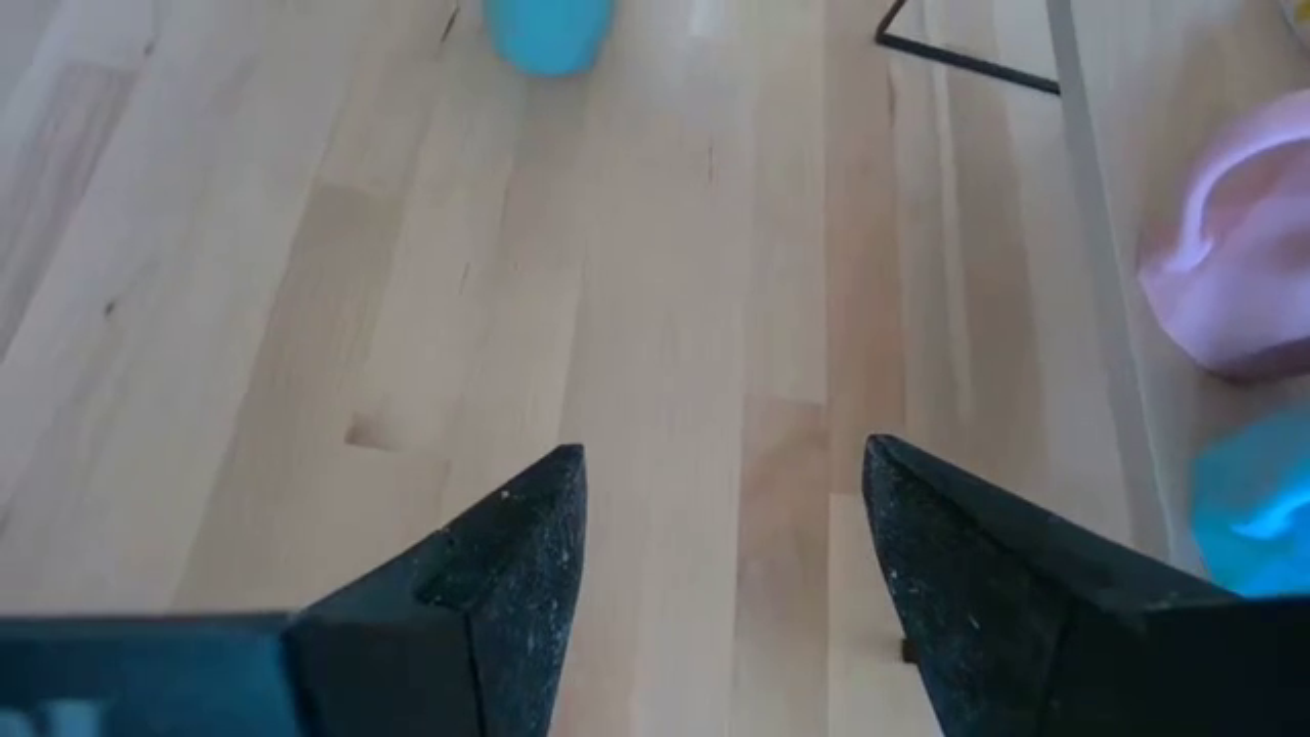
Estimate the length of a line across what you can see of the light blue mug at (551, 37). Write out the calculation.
Actual span ≈ 6.3 cm
Endpoints: (492, 37), (602, 37)
Span in pixels = 602 - 492 = 110 px
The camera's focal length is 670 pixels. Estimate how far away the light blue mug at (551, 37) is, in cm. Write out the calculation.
Depth = focal length · actual span / span in pixels = 670 · 6.3 / 110 = 38.4 cm
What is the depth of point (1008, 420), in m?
0.38
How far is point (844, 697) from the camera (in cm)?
31.1
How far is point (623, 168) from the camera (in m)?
0.38
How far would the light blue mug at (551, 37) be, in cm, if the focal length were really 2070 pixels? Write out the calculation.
Depth = focal length · actual span / span in pixels = 2070 · 6.3 / 110 = 118.6 cm
